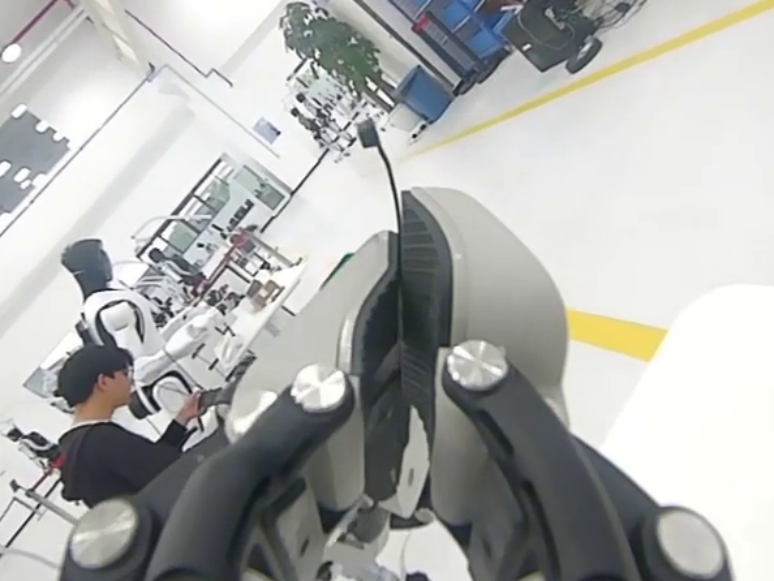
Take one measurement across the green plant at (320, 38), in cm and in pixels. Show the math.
Physical size: about 110.9 cm
Endpoints: (284, 14), (384, 80)
Size in pixels = sqrt((384 - 284)^2 + (80 - 14)^2) = 120 px
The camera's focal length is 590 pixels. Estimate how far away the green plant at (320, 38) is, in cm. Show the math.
Depth = focal length * physical size / size in pixels = 590 * 110.9 / 120 = 545.3 cm
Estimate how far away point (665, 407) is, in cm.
47.7
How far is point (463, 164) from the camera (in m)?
4.103
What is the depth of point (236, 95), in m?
6.977
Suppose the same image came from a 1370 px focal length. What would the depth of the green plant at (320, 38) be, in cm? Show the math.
Depth = focal length * physical size / size in pixels = 1370 * 110.9 / 120 = 1266.1 cm
